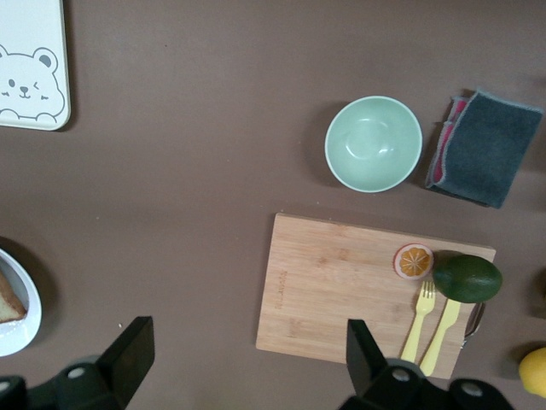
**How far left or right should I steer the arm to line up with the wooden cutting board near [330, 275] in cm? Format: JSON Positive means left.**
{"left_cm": -9.9}

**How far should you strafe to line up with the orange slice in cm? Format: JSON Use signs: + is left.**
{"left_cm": -21.9}

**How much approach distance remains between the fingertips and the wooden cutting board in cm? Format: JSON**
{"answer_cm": 33.5}

